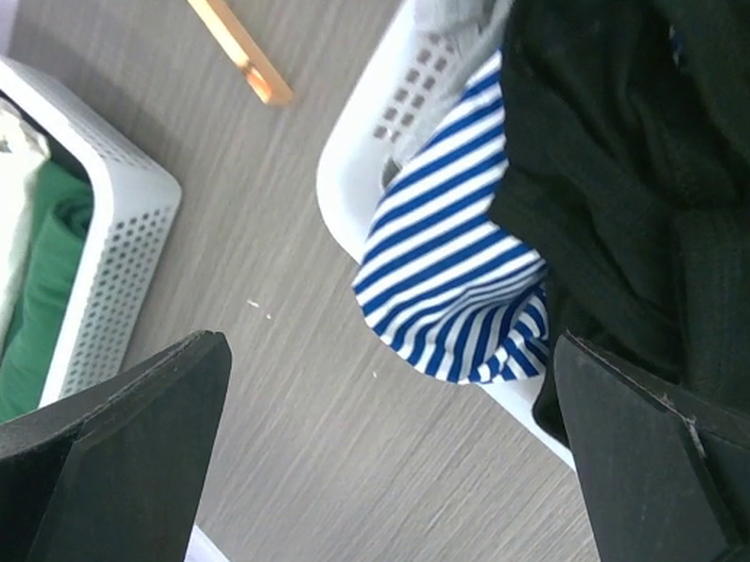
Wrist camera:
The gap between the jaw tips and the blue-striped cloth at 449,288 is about 9 centimetres.
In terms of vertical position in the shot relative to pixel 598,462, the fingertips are further up.
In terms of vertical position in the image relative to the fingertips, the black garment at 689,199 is further up.
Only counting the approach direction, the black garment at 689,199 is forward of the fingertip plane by 5 centimetres.
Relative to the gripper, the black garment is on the right.
